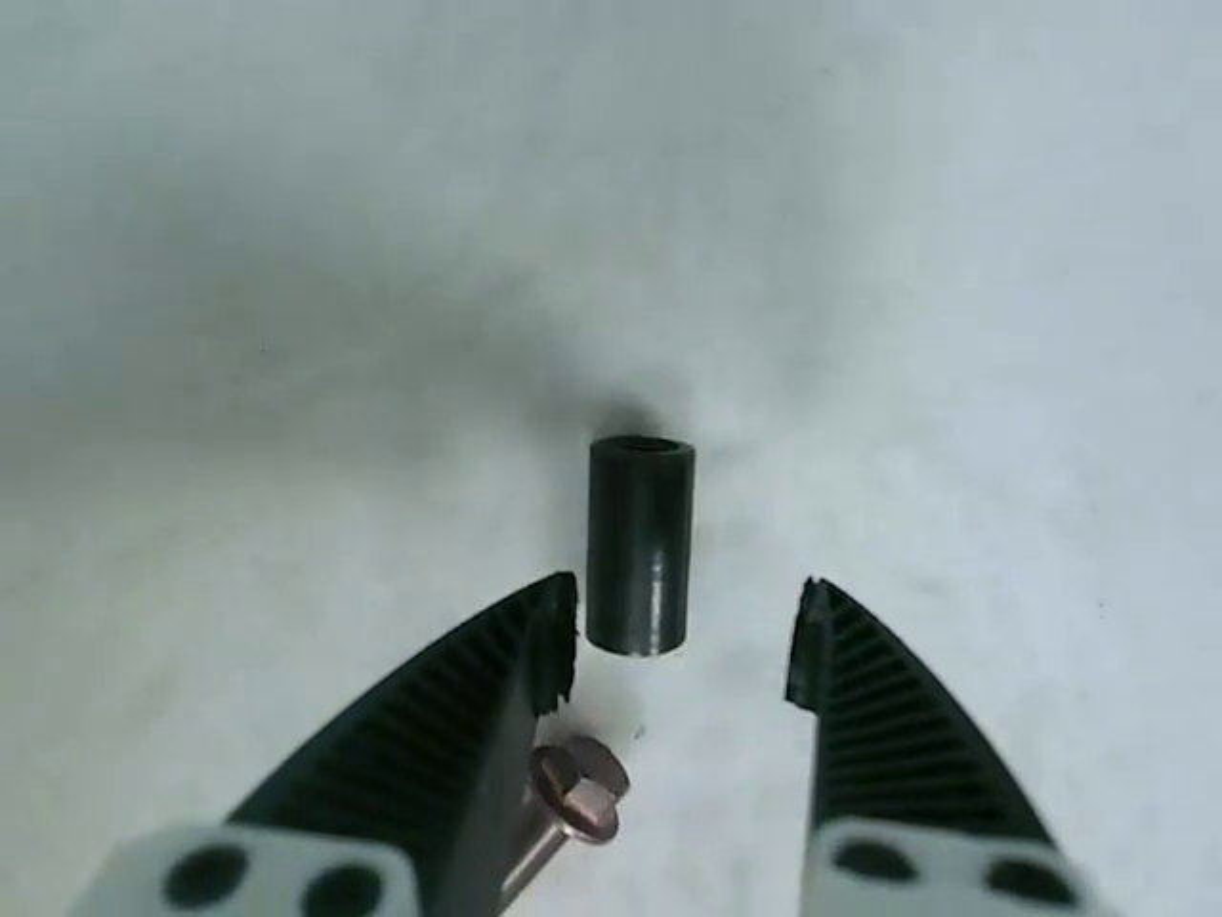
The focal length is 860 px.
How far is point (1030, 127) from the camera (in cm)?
16.4
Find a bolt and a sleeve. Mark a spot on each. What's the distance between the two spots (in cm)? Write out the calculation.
Bolt: at (575, 791), depth ≈ 15.8 cm
Sleeve: at (640, 545), depth ≈ 14.4 cm
Offset across the image ≈ 4.7 cm
Depth offset = 15.8 − 14.4 = 1.4 cm
Distance = √(offset across the image² + depth offset²) = √(4.7² + 1.4²) = 4.9 cm
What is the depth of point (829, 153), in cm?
15.8
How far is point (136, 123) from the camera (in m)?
0.14
